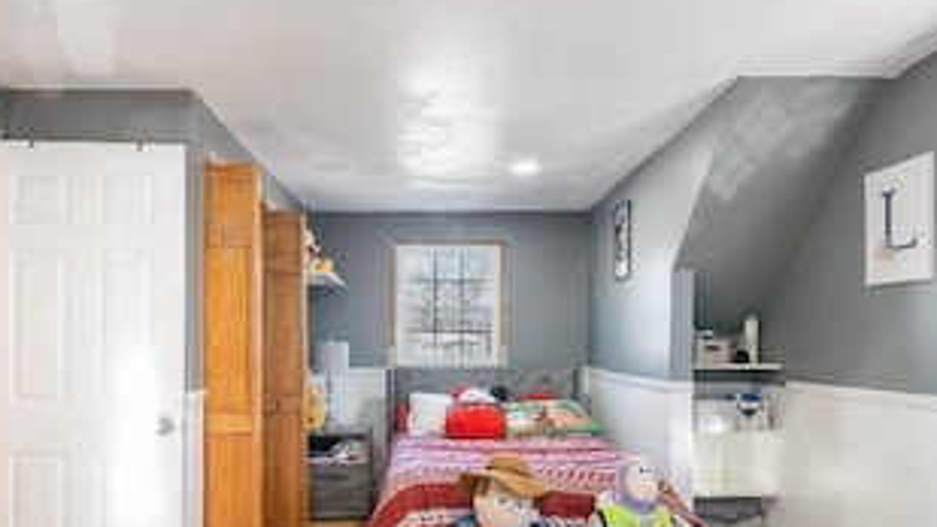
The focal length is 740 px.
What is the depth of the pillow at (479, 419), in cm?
470.1
